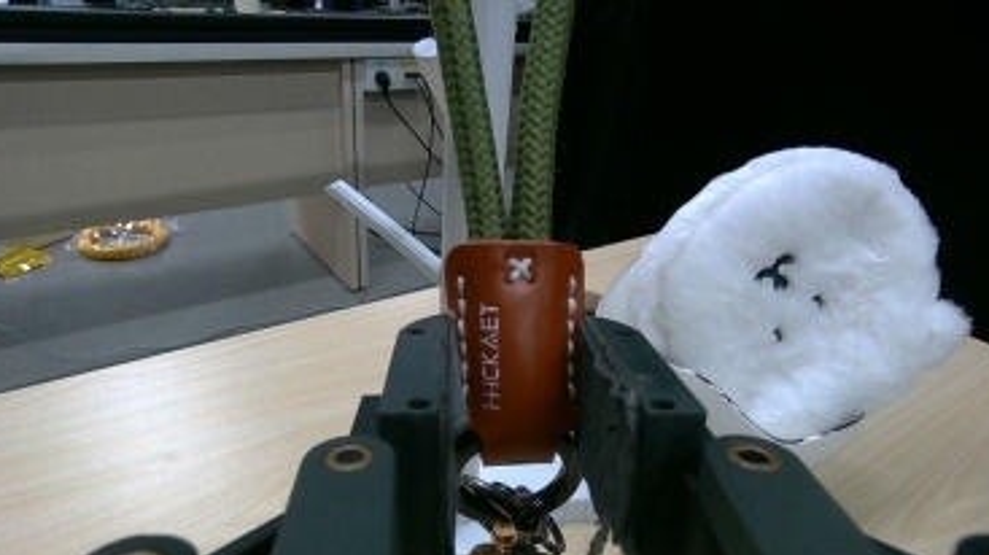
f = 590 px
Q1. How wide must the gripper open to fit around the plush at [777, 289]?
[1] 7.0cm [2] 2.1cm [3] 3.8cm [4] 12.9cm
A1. 4

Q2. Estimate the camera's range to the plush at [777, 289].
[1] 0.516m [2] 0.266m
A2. 2

